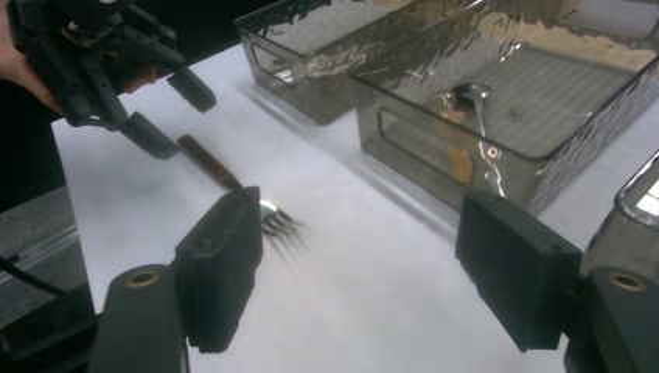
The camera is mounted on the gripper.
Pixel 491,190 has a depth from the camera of 20.6 centimeters.
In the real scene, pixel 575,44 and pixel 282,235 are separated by 36.2 centimeters, point to point.
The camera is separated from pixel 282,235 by 26.0 centimeters.
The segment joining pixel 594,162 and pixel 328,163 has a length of 21.1 centimeters.
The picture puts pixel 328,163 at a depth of 30.8 centimeters.
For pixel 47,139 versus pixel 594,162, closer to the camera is pixel 594,162.
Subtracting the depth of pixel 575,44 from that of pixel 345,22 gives 12.5 centimeters.
